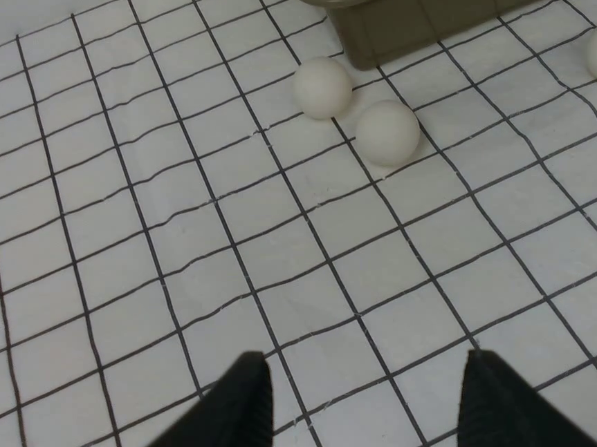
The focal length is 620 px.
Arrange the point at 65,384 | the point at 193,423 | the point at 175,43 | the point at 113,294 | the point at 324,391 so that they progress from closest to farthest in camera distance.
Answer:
the point at 193,423
the point at 324,391
the point at 65,384
the point at 113,294
the point at 175,43

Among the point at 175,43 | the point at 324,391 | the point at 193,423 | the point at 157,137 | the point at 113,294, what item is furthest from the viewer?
the point at 175,43

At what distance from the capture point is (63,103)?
1.612ft

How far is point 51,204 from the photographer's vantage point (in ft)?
1.440

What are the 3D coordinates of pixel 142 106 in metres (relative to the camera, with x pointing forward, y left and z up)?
(0.473, 0.113, 0.086)

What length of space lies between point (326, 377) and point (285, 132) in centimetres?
17.7

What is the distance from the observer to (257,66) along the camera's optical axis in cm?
47.3

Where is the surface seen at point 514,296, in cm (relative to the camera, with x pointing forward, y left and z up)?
(33.6, -11.9, -4.1)

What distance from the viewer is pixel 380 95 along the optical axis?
43.4 cm

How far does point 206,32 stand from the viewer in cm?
50.4

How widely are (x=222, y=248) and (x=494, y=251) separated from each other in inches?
6.48

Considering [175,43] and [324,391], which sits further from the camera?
[175,43]

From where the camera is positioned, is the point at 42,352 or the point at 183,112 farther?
the point at 183,112

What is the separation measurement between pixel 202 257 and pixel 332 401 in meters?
0.125

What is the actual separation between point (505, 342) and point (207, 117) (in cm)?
25.9

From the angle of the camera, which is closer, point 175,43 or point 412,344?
point 412,344

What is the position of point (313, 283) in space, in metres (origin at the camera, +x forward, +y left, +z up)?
(0.366, -0.009, -0.035)

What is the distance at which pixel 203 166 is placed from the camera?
0.431 meters

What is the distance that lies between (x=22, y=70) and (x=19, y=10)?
0.175ft

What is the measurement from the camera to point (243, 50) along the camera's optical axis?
0.485 meters

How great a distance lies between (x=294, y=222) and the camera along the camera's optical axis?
392 millimetres

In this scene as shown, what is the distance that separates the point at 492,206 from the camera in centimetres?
36.9

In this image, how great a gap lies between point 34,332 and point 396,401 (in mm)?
219
